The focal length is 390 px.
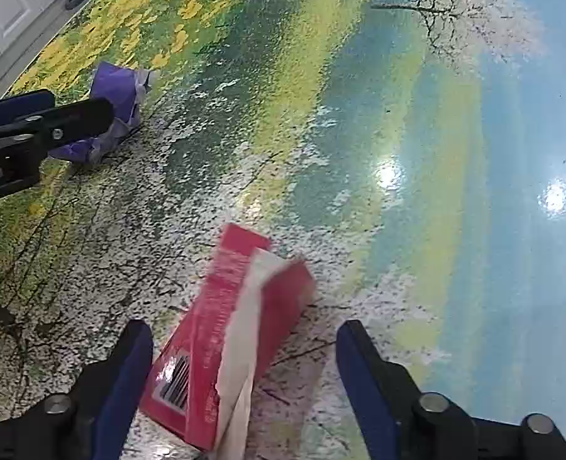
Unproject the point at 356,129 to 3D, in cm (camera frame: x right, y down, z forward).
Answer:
(3.5, -4.7, 17.4)

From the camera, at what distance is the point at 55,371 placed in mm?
141

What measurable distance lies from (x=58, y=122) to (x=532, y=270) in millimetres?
205

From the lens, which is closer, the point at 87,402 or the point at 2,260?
the point at 87,402

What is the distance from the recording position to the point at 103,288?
0.158 meters

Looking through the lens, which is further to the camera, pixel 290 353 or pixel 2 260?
pixel 2 260

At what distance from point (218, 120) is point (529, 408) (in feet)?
0.627

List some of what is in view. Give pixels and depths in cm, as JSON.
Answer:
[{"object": "red box", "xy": [231, 345], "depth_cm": 11.0}]

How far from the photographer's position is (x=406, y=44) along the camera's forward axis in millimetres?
200

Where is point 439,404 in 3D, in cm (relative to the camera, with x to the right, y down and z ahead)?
(3.6, 3.8, 7.5)

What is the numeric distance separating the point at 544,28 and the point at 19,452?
1.057 ft

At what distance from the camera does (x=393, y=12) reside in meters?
0.219

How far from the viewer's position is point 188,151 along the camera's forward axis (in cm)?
18.8

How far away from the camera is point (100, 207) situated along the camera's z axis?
0.182 m

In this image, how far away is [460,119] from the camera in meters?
0.166

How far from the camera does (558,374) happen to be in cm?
10.5

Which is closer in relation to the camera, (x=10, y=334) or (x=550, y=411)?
(x=550, y=411)

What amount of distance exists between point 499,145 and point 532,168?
1.9cm
